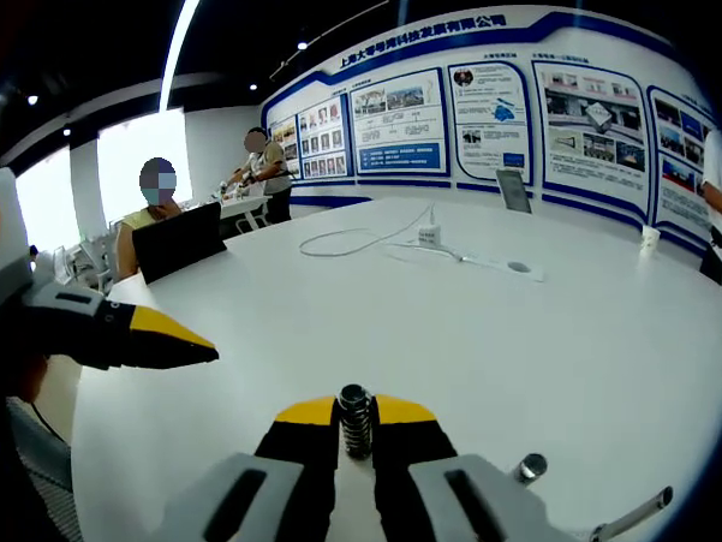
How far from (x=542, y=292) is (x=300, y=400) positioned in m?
0.313

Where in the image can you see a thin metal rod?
(631, 514)

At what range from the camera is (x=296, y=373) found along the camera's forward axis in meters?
0.190

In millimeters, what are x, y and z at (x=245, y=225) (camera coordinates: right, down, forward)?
(-1039, -418, 2089)

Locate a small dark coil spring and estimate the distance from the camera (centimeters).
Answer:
(352, 422), 10.1 centimeters

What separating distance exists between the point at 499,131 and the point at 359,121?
5.143 feet

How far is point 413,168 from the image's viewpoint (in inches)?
91.35

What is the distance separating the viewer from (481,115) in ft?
5.341

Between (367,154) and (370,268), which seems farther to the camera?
(367,154)

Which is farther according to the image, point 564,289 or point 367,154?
point 367,154

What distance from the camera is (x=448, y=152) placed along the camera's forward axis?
199.1 centimetres

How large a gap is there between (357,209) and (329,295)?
0.613m

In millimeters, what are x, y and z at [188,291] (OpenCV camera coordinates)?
(-292, 33, 354)

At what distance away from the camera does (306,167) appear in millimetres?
3486

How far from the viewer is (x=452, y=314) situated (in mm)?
254

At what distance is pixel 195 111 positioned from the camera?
3.091m

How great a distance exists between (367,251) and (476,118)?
77.95 inches

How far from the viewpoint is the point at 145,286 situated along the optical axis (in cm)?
39.1

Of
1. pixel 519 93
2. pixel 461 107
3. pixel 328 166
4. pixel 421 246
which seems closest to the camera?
pixel 421 246
